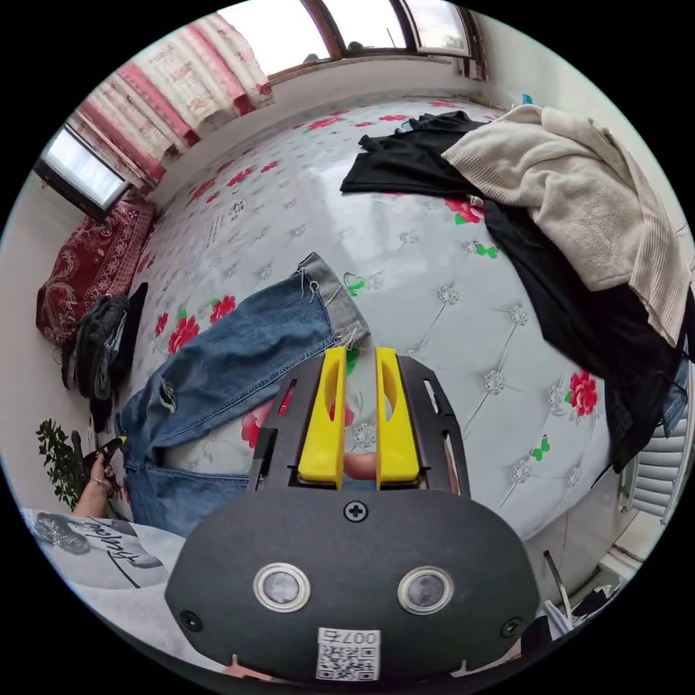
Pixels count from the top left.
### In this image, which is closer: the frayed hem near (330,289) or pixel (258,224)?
The frayed hem near (330,289) sits closer.

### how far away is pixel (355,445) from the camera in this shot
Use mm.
Roughly 268 mm from the viewpoint.

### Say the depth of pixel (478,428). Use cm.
Roughly 23.4 cm from the viewpoint.

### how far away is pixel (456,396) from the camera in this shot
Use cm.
It's roughly 25.2 cm from the lens.

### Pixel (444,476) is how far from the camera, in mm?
Its depth is about 56 mm.

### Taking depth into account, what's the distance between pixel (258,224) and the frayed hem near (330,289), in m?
Approximately 0.358 m.

